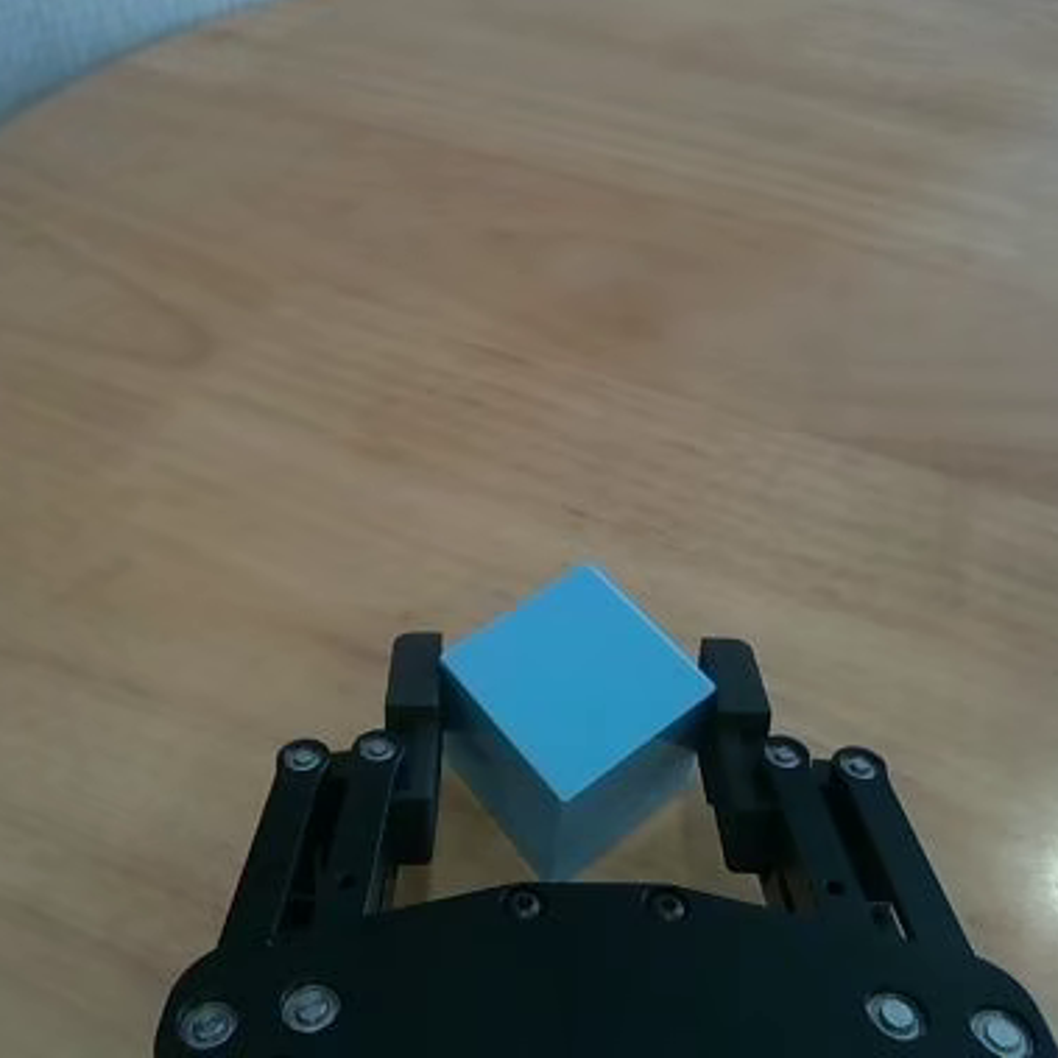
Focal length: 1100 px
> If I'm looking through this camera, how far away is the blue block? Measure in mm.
160
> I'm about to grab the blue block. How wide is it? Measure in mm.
40
